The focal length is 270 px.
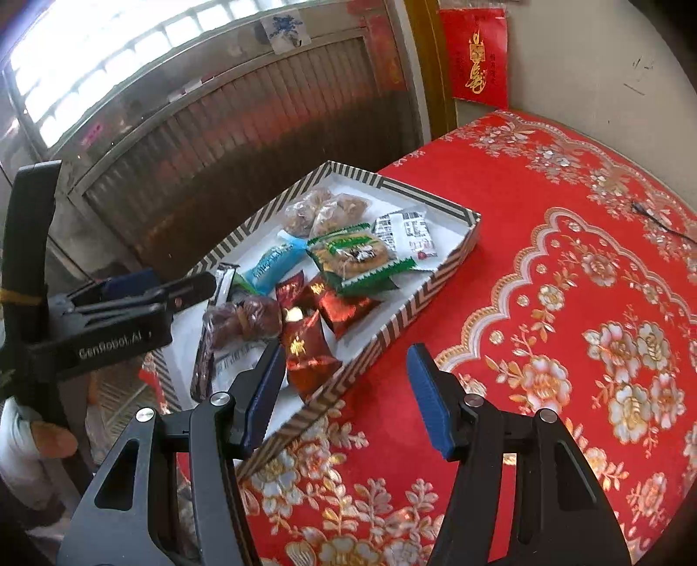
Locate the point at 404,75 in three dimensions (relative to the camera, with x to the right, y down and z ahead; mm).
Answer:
(143, -505, 490)

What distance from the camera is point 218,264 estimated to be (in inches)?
11.98

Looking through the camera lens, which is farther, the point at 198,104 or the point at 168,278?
the point at 168,278

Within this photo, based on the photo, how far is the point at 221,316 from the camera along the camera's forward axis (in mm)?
214

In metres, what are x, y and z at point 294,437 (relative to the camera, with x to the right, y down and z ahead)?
(-0.039, 0.116, 0.179)

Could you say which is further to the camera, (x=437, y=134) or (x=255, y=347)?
(x=437, y=134)

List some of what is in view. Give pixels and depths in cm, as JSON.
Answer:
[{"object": "blue packet", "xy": [274, 261], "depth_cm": 26.4}, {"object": "red flowered tablecloth", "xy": [566, 305], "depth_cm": 17.8}, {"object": "green cookie pack", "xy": [356, 257], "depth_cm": 20.4}]

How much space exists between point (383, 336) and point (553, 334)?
146 mm

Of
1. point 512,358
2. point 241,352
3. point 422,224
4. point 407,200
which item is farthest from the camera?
point 407,200

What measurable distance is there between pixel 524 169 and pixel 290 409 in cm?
40.8

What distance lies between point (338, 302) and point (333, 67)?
0.473 meters

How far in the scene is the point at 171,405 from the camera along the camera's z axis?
0.621 ft

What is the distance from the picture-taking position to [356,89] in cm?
45.4

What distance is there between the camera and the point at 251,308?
0.220 metres

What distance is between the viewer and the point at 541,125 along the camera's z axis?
1.164 ft

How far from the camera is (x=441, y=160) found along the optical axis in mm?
341

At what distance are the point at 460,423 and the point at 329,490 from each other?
144 mm

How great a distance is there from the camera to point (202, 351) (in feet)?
0.745
